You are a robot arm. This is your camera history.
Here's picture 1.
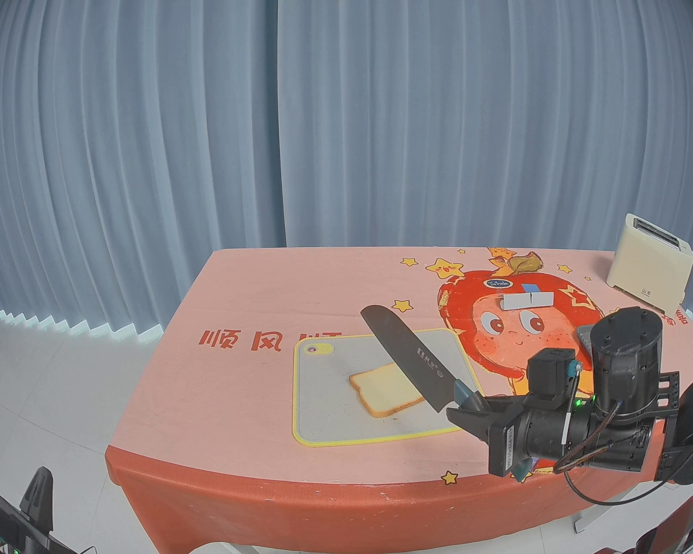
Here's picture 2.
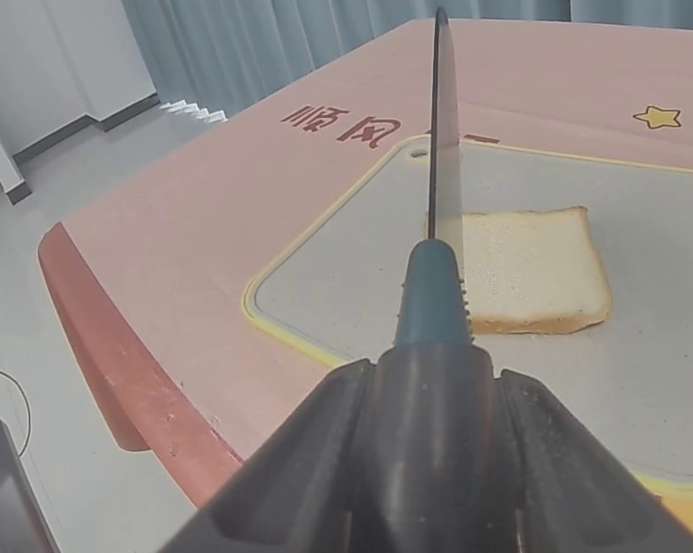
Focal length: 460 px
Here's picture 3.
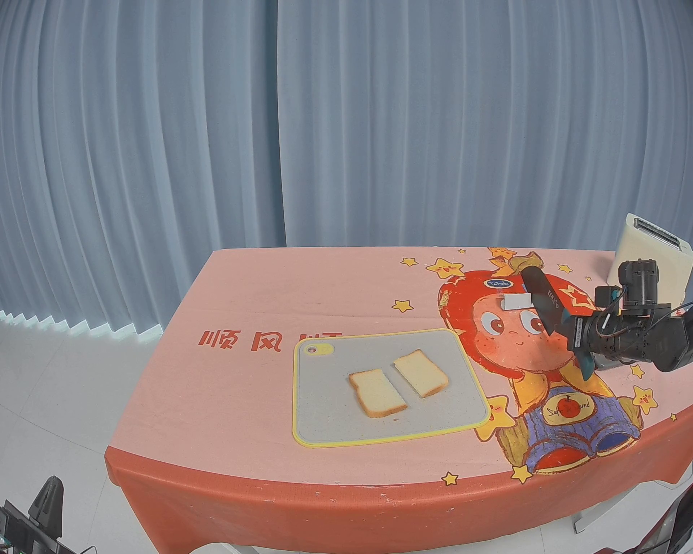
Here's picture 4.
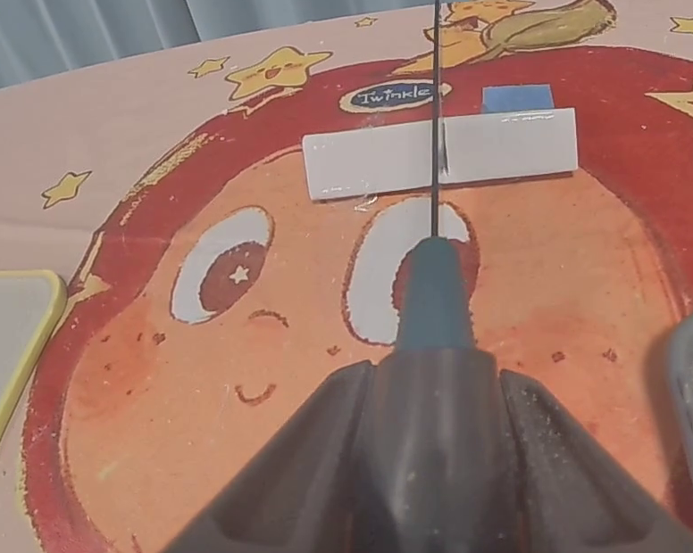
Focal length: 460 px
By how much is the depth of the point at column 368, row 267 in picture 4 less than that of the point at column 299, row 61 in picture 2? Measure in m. 1.591 metres.
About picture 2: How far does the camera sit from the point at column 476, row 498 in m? 0.073 metres.
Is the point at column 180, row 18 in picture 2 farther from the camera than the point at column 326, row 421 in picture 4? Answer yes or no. Yes.
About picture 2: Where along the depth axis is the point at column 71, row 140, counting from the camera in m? 3.229 metres.
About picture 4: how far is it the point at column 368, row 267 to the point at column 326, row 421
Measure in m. 0.100 metres.
